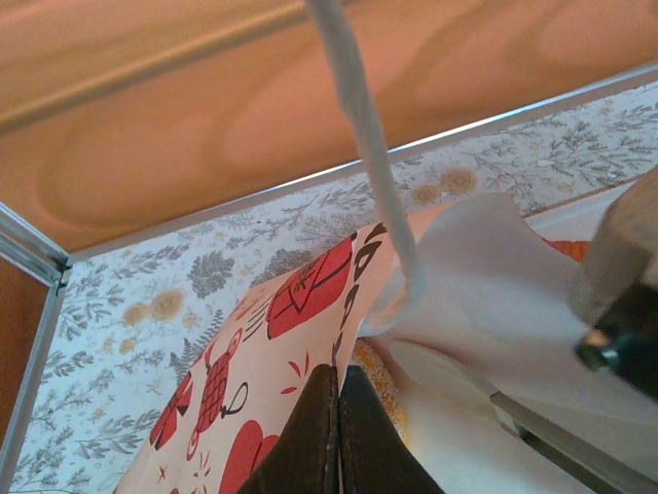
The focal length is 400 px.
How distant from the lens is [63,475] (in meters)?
0.365

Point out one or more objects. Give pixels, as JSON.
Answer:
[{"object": "bag", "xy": [309, 298]}]

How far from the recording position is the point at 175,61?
40.7cm

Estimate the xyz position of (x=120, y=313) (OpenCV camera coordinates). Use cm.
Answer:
(-24.2, 7.8, 46.2)

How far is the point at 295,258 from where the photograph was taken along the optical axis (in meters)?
0.446

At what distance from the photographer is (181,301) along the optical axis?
1.479 feet

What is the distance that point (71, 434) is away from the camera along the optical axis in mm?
387

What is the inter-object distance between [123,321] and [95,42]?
290 millimetres

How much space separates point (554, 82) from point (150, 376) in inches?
22.99

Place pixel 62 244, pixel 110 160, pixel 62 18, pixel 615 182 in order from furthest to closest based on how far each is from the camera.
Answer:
pixel 62 244
pixel 110 160
pixel 615 182
pixel 62 18

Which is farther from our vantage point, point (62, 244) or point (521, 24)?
point (62, 244)

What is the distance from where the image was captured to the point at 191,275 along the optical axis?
0.470 meters

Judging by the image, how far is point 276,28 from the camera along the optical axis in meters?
0.401

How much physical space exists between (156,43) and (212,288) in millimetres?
257

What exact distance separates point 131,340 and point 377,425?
0.441 m

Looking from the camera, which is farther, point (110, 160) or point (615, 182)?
point (110, 160)

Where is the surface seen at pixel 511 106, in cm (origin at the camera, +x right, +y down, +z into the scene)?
(23.7, -18.1, 51.9)

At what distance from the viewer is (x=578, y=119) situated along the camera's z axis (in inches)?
18.08
